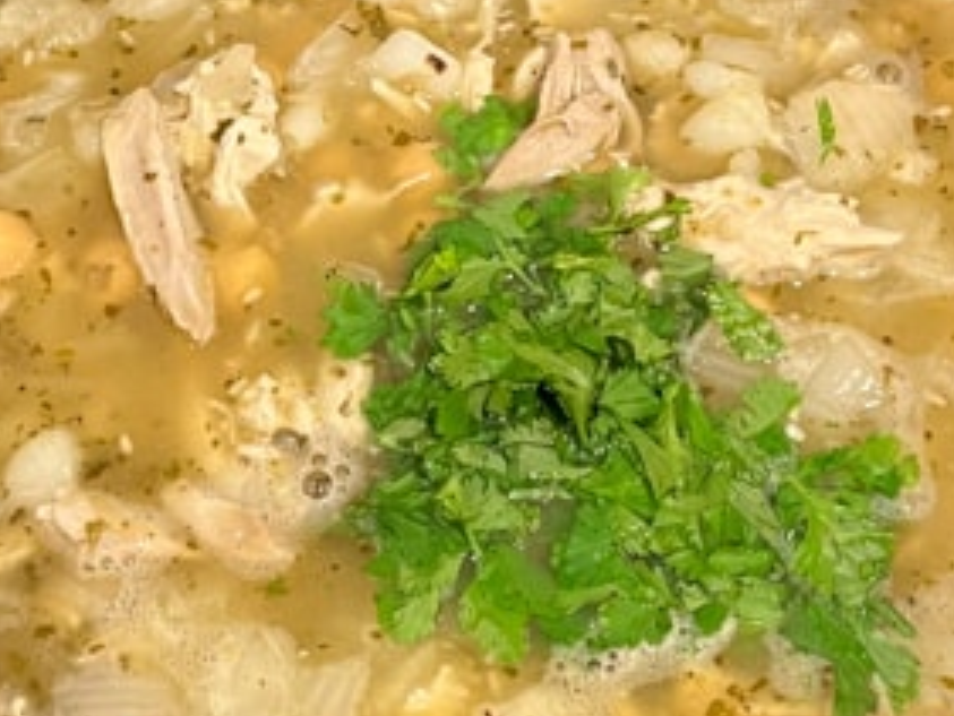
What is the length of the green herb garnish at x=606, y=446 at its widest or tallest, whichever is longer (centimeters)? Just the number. 10.1
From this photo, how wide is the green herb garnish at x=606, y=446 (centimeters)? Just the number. 6.9
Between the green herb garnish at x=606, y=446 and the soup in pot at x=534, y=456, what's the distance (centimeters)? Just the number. 1.0
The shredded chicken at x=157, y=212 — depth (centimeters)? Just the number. 50.4
